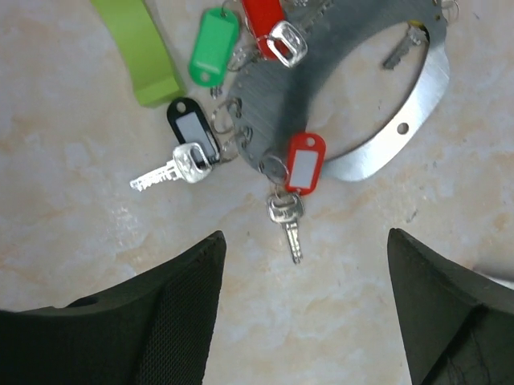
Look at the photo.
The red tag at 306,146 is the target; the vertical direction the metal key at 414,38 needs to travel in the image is down.
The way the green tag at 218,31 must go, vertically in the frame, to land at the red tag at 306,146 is down.
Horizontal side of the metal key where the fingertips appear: left
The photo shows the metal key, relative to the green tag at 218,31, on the right.
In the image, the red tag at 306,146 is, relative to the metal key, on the left.
